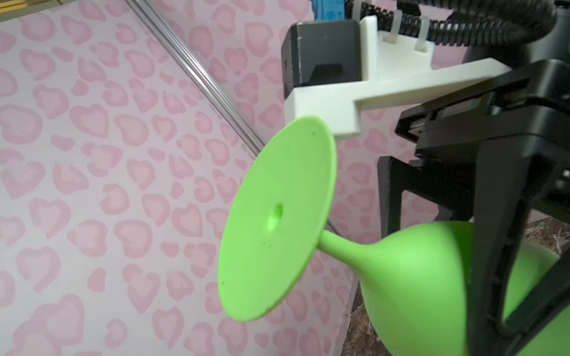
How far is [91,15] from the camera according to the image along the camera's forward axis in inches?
29.00

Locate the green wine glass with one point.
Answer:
[421,286]

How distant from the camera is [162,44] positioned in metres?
0.84

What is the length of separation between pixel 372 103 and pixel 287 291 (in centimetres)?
8.9

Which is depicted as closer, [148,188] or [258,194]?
[258,194]

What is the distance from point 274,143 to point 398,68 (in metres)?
0.06

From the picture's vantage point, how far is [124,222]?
0.59m

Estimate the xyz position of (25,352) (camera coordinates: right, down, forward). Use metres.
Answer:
(-0.361, 0.227, 0.415)

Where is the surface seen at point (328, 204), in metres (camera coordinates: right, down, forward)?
(0.012, 0.007, 0.093)

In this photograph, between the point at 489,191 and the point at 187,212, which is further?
the point at 187,212

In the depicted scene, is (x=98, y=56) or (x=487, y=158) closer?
(x=487, y=158)

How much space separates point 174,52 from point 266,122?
0.28 metres

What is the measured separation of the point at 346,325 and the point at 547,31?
792mm

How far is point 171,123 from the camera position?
2.495 ft

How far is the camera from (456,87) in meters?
0.15

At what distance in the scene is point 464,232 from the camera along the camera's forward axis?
0.492ft

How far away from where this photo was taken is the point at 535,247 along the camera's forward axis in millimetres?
144

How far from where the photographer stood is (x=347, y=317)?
2.782 ft
